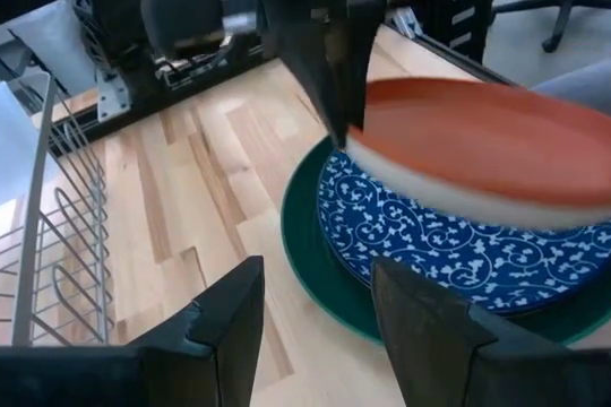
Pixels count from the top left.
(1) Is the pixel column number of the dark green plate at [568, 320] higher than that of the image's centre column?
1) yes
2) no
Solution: 1
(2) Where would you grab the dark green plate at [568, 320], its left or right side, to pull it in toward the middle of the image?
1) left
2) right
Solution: 1
